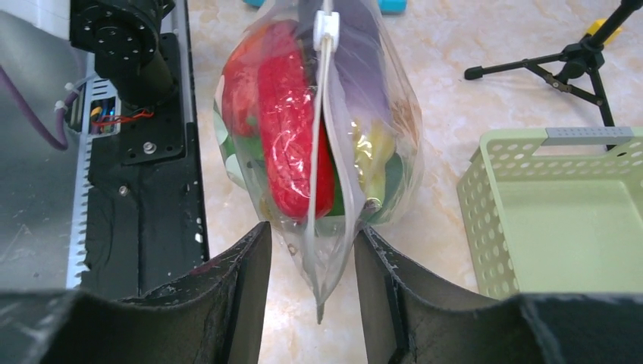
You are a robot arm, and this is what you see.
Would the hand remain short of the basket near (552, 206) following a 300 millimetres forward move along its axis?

no

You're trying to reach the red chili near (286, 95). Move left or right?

For the red chili near (286, 95), it's left.

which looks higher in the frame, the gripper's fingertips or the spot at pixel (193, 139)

The spot at pixel (193, 139) is higher in the frame.

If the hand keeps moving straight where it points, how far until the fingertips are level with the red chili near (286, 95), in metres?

The red chili near (286, 95) is 0.044 metres ahead.

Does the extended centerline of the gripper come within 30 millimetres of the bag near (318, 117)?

no

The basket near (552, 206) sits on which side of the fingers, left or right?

Going by the photo, right.

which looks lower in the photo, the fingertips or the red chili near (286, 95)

The fingertips are lower in the photo.

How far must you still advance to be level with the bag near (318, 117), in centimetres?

The bag near (318, 117): 2.5 centimetres.

